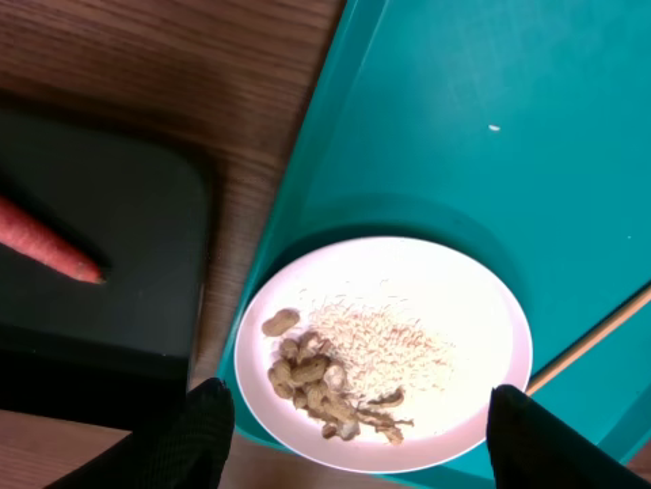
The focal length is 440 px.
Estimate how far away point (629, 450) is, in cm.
31.7
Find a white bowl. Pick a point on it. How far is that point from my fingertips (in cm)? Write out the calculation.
Where the fingertips would meet: at (357, 401), depth ≈ 9.5 cm
White bowl: at (464, 303), depth ≈ 26.8 cm
Forward = object depth − fingertip depth = 26.8 − 9.5 = 17.3 cm
Right of the fingertips ≈ 6.3 cm
Down from the fingertips ≈ 0.1 cm
Distance = √(forward² + right² + down²) = √(17.3² + 6.3² + 0.1²) = 18.4 cm
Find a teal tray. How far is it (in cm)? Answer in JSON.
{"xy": [552, 135], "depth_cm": 23.6}
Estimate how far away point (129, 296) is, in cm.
27.7
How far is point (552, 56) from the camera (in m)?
0.219
